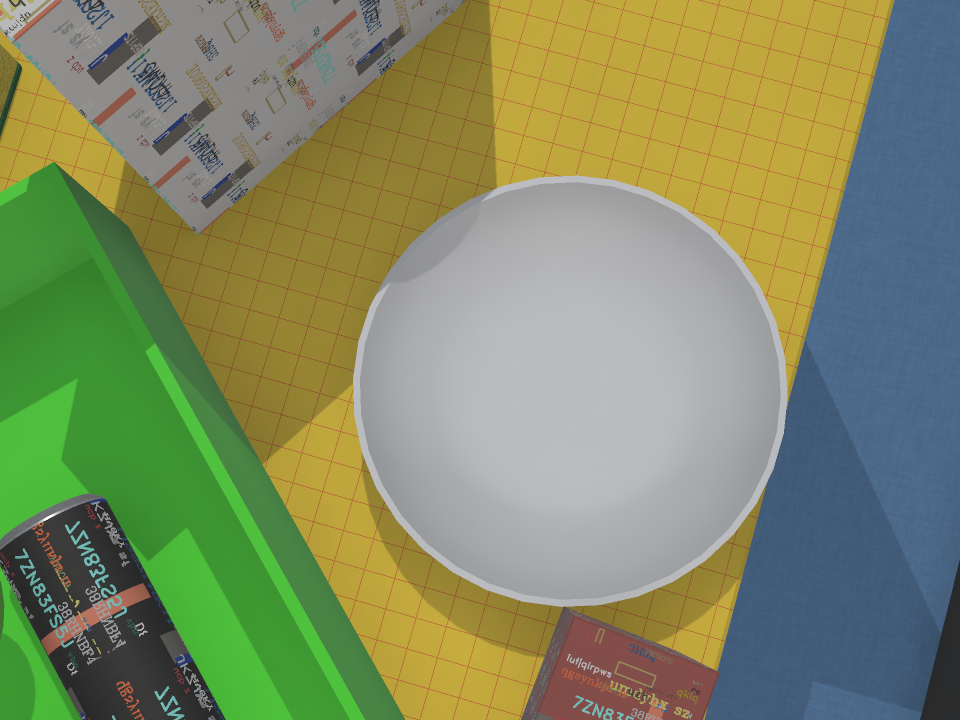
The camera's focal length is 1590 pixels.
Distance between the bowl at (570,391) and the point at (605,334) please about 3 centimetres
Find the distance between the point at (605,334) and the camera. about 73 centimetres
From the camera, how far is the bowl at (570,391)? about 73 centimetres
